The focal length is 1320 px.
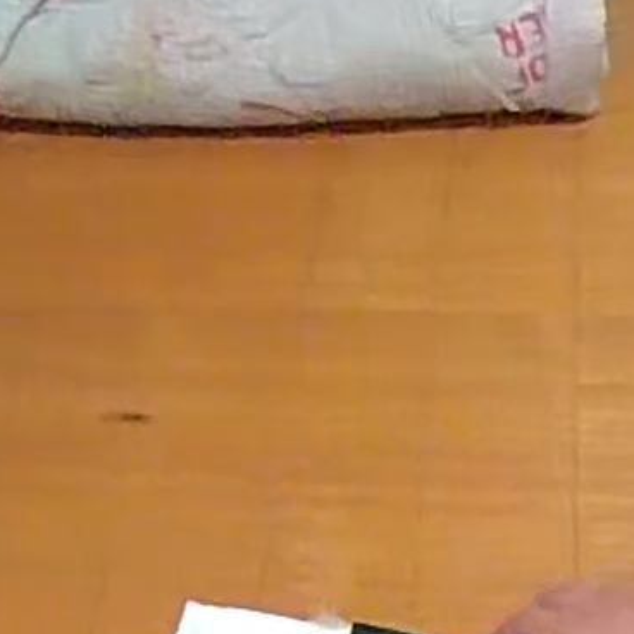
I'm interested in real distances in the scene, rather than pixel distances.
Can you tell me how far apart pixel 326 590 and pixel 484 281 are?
0.213 metres

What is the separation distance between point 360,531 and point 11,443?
0.197 meters

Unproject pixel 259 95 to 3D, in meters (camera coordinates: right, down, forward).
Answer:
(-0.036, -0.139, 0.828)

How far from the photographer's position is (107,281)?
0.796 metres

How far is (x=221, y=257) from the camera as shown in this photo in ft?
2.660

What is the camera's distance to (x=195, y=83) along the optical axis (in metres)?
0.840

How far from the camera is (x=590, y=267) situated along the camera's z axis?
795 millimetres

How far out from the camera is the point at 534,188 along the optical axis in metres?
0.848

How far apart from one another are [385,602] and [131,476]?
0.493ft

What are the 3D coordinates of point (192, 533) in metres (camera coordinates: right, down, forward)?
(-0.065, 0.113, 0.693)

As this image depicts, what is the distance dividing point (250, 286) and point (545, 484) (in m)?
0.216

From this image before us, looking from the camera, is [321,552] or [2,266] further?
[2,266]

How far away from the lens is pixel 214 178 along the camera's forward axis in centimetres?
84.1

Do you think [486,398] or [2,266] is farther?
[2,266]

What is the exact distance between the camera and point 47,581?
684mm

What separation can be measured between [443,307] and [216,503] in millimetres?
181

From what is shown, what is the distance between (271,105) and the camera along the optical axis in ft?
2.771

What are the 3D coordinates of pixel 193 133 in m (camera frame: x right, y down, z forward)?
(-0.081, -0.121, 0.868)

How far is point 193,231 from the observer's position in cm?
82.1

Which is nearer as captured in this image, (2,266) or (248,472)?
(248,472)

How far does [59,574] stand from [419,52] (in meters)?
0.379
